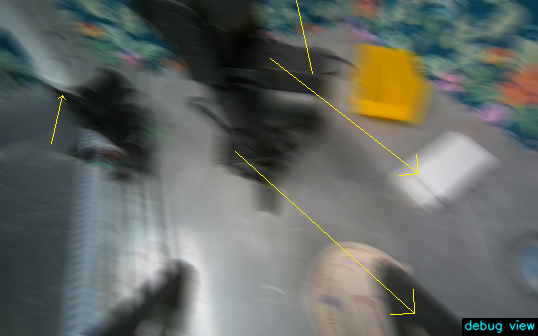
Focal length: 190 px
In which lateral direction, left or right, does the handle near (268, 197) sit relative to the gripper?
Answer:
Left.
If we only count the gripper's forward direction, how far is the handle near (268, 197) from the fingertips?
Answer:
20.6 cm.
